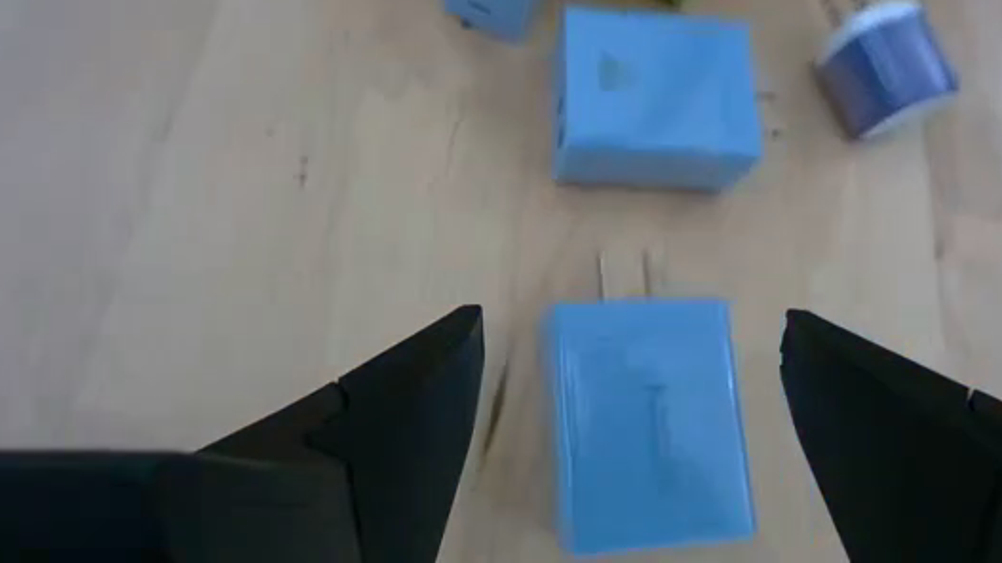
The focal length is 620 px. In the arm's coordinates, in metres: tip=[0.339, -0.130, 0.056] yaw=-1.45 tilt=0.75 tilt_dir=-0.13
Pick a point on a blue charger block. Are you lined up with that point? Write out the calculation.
Blue charger block: at (649, 428)
Spot straight below the gripper: (582, 365)
Error right in the picture ≈ 0.017 m
Error up in the picture ≈ -0.013 m
Picture right, in the arm's axes = (cos(yaw), sin(yaw)) = (cos(-1.45), sin(-1.45)) = (0.121, -0.993)
Picture up, in the arm's axes = (-sin(yaw), cos(yaw)) = (0.993, 0.121)
Move = error right × picture right + error up × picture up = 0.017 × (0.121, -0.993) + (-0.013) × (0.993, 0.121) = (-0.011, -0.018) m
Target = tip + move = (0.339, -0.130) + (-0.011, -0.018) = (0.328, -0.148) m
Length of the move = √((-0.011)² + (-0.018)²) = 0.021 m
Lined up (within 0.02 m)? 0.021 ≥ 0.02, so no
